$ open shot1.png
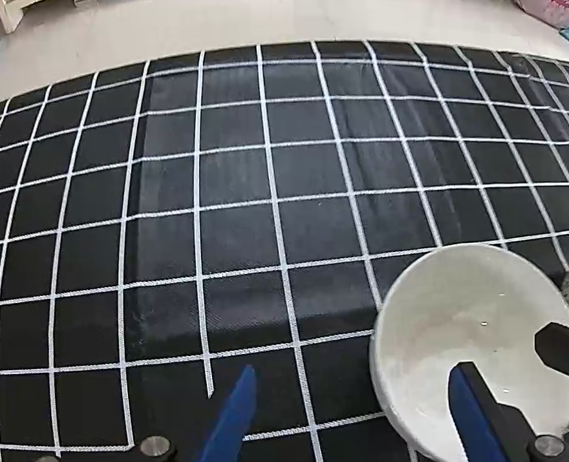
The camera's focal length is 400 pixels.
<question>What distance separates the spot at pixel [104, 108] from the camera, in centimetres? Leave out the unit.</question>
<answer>30.0</answer>
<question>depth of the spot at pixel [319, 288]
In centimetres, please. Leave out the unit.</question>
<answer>23.0</answer>
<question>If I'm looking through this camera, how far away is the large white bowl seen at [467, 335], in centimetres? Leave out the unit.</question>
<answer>20.6</answer>
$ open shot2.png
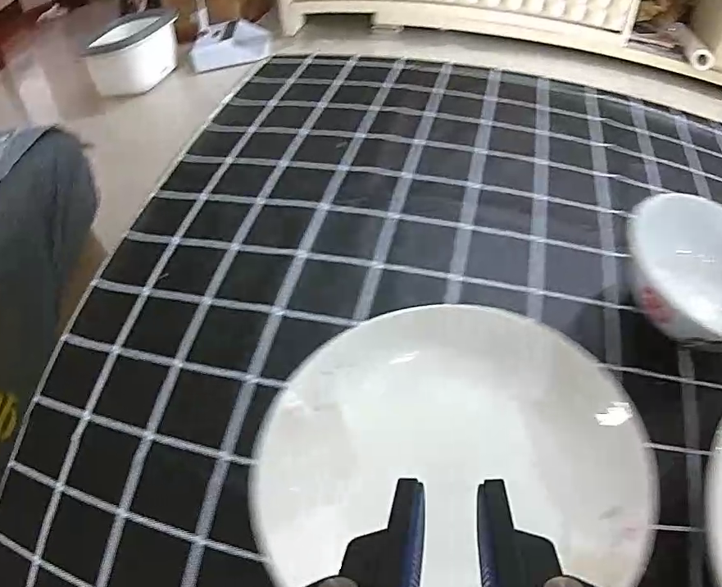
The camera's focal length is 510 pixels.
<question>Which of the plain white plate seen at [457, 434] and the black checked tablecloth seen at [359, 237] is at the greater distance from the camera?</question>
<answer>black checked tablecloth</answer>
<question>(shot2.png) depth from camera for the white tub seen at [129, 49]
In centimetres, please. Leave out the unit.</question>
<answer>128.2</answer>
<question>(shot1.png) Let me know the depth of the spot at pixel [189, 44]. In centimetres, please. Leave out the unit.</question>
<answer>102.2</answer>
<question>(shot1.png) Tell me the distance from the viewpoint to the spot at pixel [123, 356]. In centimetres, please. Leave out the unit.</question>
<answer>20.7</answer>
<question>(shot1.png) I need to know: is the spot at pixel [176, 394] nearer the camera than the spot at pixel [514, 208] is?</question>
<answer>Yes.</answer>
